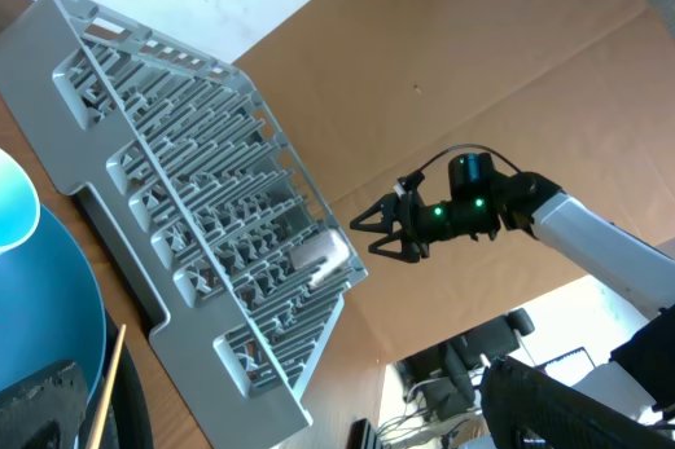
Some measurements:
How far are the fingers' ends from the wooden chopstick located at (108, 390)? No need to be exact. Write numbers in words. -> two hundred sixty-two millimetres
